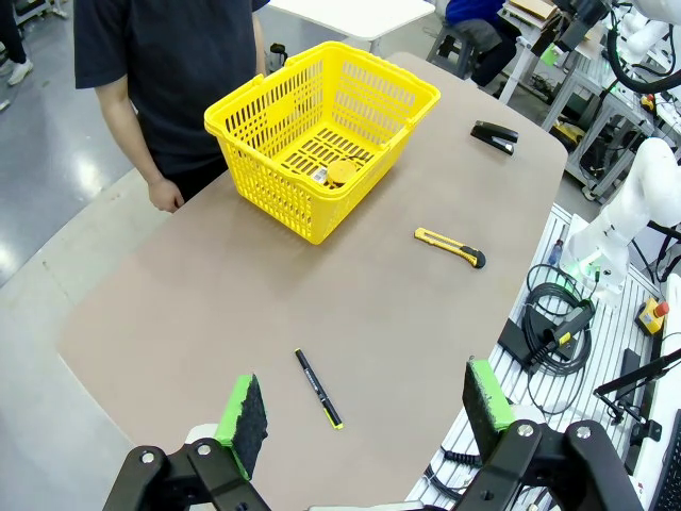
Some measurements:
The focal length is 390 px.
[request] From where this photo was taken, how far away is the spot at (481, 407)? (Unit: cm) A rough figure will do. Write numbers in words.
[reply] eleven centimetres
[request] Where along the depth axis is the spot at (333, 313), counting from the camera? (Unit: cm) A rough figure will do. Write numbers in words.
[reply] sixty-one centimetres
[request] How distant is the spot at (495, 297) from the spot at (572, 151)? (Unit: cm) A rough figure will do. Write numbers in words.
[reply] two hundred five centimetres
